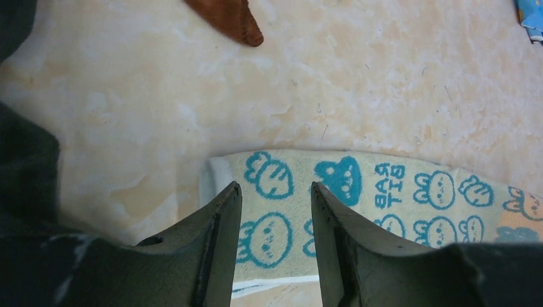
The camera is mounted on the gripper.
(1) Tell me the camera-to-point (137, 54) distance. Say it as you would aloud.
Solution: twenty-two centimetres
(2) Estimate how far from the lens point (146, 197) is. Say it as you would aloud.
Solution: twenty-one centimetres
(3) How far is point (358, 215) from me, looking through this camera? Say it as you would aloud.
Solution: ten centimetres
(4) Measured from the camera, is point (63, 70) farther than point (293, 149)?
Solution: nope
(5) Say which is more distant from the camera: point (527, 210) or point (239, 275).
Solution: point (527, 210)
